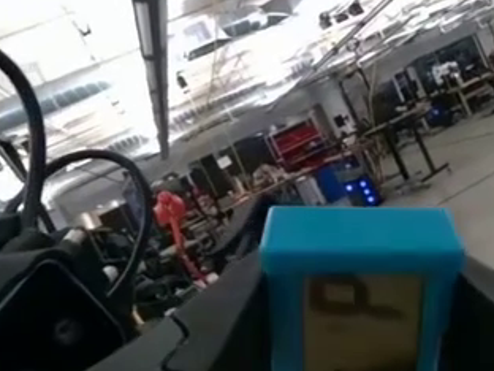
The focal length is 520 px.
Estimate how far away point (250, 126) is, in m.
5.60
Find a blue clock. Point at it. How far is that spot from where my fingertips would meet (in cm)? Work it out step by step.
Where the fingertips would meet: at (362, 273), depth ≈ 10.9 cm
Blue clock: at (363, 265), depth ≈ 8.9 cm
Forward = object depth - fingertip depth = 8.9 - 10.9 = -2.0 cm
Right of the fingertips ≈ -0.2 cm
Down from the fingertips ≈ -0.5 cm
Total distance = √(forward² + right² + down²) = √((-2.0)² + (-0.2)² + (-0.5)²) = 2.1 cm
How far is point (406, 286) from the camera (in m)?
0.09
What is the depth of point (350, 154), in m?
5.86
